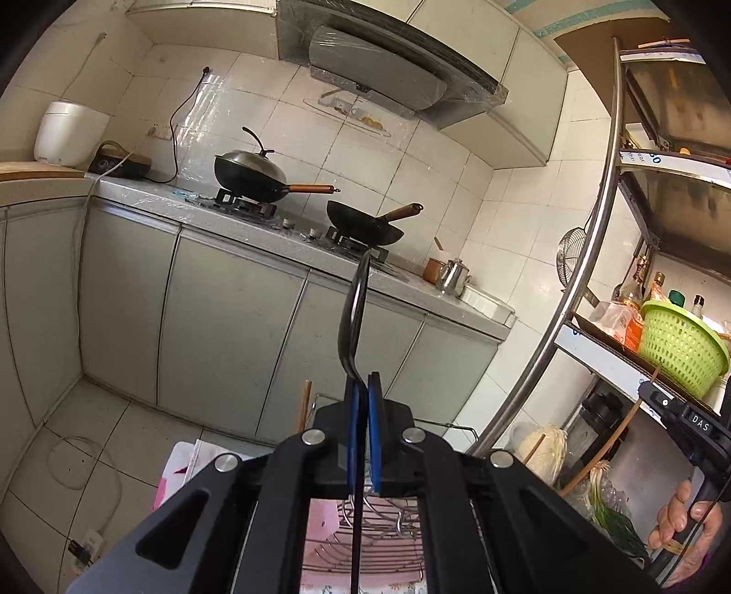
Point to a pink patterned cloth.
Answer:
(320,526)

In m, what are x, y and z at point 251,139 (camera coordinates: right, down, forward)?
(-0.508, -0.781, 1.032)

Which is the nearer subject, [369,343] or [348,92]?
[369,343]

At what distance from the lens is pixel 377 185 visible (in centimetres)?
124.5

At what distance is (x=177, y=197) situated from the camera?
2.172 feet

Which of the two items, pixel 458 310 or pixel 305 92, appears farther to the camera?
pixel 305 92

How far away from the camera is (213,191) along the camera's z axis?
1077mm

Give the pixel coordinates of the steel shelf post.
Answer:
(580, 283)

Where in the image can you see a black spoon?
(352,310)

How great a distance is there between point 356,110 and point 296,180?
17.87 inches

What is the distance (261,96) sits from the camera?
3.141ft

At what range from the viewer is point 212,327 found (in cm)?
74.7

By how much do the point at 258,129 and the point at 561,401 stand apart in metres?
1.590

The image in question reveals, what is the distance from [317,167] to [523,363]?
3.892 ft

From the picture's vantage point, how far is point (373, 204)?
1.272m

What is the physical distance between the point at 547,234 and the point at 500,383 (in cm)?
62.3

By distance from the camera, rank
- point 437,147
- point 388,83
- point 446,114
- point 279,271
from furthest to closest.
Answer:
1. point 437,147
2. point 446,114
3. point 388,83
4. point 279,271

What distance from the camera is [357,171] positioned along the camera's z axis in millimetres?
1202

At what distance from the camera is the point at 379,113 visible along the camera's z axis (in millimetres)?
1110

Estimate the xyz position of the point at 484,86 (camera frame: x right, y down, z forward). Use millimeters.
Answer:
(425, -786, 678)
